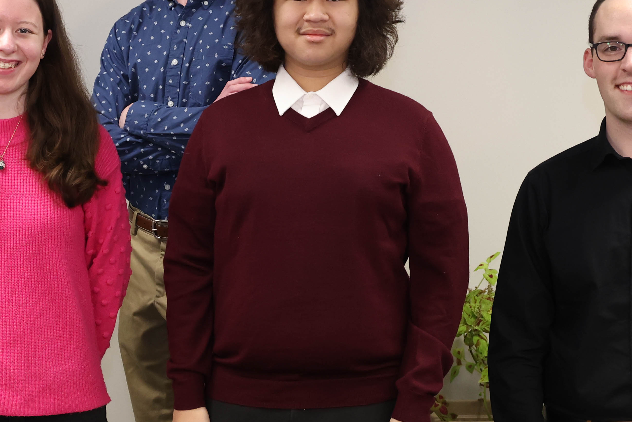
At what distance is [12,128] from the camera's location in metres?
1.62

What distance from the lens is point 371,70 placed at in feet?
5.45

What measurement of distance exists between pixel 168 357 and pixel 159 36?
724 mm

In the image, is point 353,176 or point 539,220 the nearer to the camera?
point 353,176

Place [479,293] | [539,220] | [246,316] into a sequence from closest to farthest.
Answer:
1. [246,316]
2. [539,220]
3. [479,293]

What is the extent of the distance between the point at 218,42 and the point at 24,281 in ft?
2.33

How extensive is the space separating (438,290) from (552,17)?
5.20ft

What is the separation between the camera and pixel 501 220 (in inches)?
115

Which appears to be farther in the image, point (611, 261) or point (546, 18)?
point (546, 18)

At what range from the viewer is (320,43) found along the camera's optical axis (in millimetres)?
1588

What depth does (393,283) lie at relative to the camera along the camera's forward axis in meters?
1.59

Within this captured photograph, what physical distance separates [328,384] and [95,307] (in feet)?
1.60

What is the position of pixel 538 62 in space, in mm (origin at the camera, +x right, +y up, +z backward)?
(681, 463, -2905)

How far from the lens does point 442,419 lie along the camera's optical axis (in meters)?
2.49

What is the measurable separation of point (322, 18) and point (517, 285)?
0.66 meters

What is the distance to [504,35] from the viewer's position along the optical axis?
2876 millimetres

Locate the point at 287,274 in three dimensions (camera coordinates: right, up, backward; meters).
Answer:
(-0.05, -0.11, -1.52)

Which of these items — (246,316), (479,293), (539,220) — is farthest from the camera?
(479,293)

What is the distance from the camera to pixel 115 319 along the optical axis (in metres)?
1.74

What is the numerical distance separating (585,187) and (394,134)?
18.1 inches

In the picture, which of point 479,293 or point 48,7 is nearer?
point 48,7

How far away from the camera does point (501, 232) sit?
2.94 meters

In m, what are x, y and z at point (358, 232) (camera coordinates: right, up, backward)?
(0.07, -0.04, -1.53)
